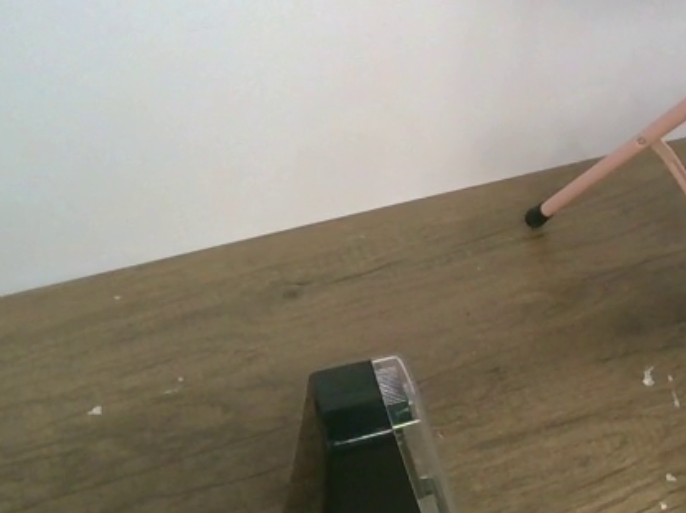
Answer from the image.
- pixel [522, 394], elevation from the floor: 0 inches
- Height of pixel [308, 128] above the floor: 4 inches
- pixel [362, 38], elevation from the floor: 7 inches
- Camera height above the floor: 15 inches
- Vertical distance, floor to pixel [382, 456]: 7 inches
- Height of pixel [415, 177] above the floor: 1 inch
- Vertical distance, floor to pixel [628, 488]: 0 inches
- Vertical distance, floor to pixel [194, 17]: 8 inches
